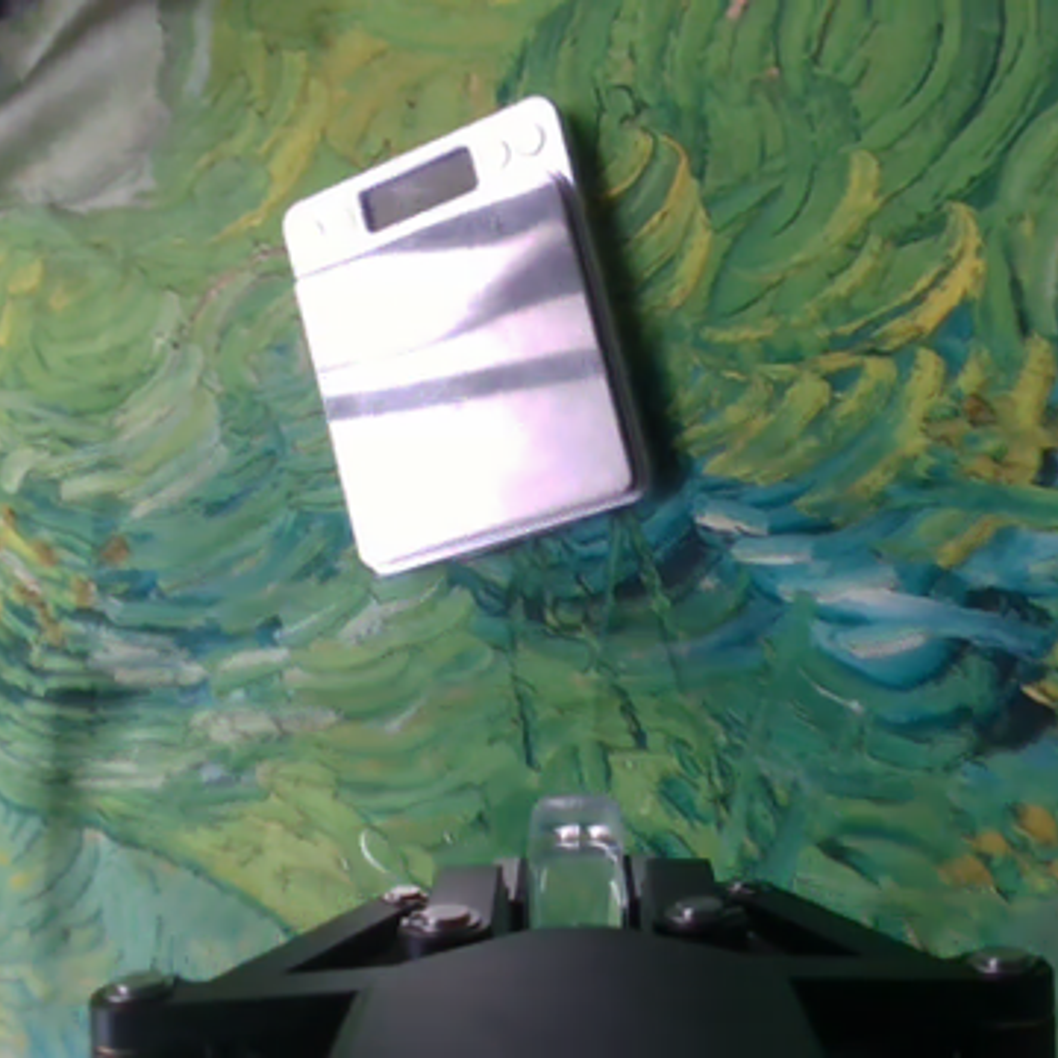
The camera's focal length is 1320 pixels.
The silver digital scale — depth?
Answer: 0.411m.
